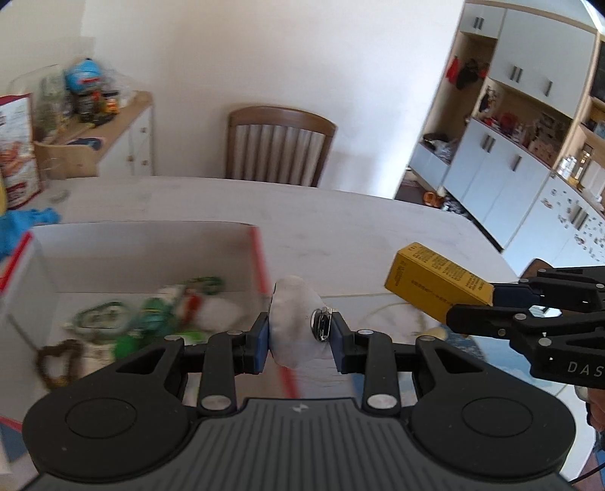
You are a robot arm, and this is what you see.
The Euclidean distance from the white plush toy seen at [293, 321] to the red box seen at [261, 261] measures 129 millimetres.
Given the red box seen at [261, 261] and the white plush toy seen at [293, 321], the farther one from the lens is the red box.
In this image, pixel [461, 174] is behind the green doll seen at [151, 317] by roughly 2133 millimetres.
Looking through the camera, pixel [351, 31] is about 910 millimetres away.
